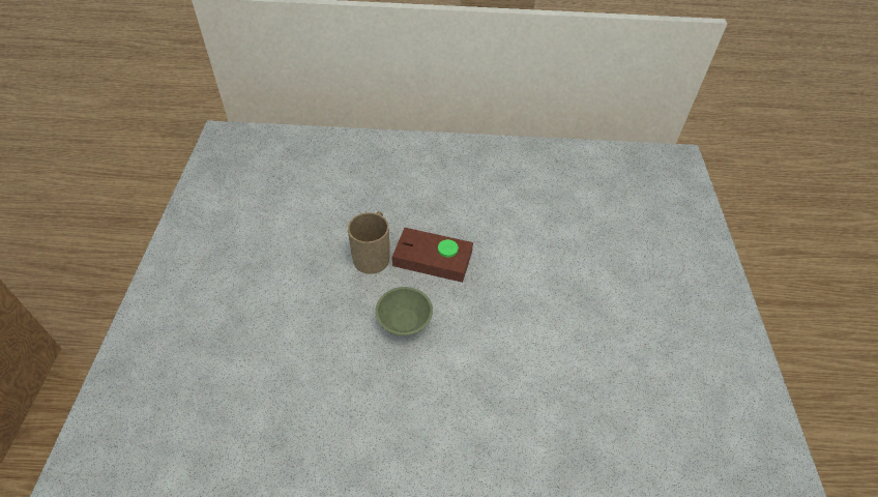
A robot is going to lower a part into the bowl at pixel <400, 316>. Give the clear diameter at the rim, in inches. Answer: About 4 inches
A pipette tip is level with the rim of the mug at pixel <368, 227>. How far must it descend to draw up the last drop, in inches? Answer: About 4 inches
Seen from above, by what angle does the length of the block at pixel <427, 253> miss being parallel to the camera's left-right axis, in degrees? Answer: About 15 degrees
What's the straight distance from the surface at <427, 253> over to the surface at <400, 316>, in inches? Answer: About 5 inches
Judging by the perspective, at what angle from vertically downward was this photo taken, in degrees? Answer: About 40 degrees
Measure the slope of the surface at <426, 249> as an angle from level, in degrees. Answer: About 0 degrees
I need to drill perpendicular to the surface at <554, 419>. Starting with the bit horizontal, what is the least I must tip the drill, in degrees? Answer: About 90 degrees
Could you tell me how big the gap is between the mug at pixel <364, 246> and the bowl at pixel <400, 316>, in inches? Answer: About 3 inches
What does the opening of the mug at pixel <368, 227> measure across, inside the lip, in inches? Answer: About 3 inches
